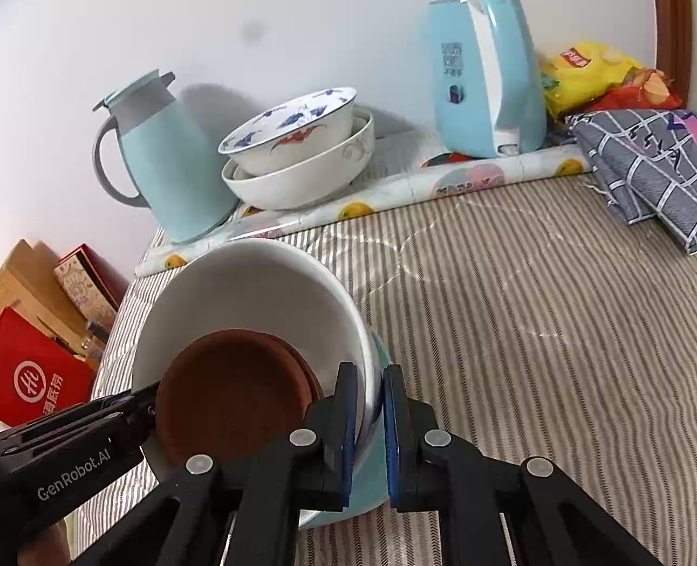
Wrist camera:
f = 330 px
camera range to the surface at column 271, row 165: 32.9 cm
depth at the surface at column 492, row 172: 30.7 cm
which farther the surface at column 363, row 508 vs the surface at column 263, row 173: the surface at column 263, row 173
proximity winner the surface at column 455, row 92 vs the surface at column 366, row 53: the surface at column 455, row 92
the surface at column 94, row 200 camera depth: 52.5 cm
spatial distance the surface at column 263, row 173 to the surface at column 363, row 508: 32.5 cm
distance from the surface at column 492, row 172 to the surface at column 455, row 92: 10.2 cm
